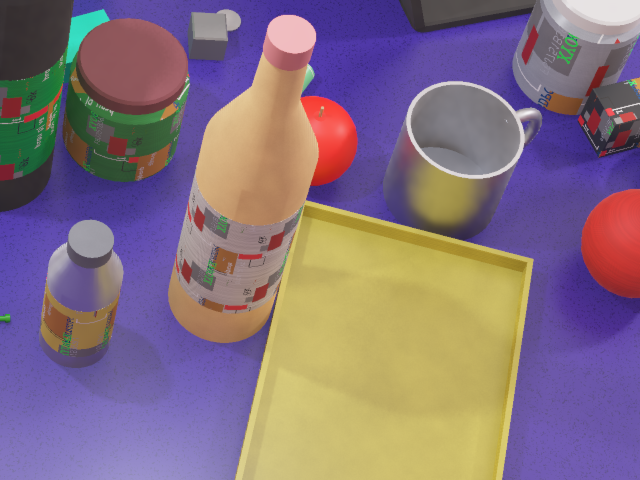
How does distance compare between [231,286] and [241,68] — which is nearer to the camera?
[231,286]

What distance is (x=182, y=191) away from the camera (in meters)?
1.54

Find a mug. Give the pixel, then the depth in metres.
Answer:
(457, 144), 1.593 metres

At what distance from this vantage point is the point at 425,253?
1541 millimetres

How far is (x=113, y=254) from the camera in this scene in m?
1.37

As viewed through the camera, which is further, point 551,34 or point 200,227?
point 551,34

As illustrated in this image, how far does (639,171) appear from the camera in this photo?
162.8cm

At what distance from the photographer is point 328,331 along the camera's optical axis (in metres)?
1.49

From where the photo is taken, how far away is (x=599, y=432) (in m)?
1.49

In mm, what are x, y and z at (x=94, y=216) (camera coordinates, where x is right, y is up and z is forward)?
(-165, 17, 1509)

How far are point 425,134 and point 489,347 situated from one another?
0.597 feet

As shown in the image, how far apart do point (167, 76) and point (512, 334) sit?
316mm

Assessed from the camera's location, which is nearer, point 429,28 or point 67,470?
point 67,470

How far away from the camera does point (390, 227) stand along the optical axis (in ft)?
5.03

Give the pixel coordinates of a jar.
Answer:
[125,100]

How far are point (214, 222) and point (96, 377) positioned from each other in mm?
158

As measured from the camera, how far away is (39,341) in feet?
4.73

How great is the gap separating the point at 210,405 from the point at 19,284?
16.3 centimetres

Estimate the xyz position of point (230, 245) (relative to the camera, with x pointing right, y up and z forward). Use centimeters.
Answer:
(-6.0, -0.4, 136.8)
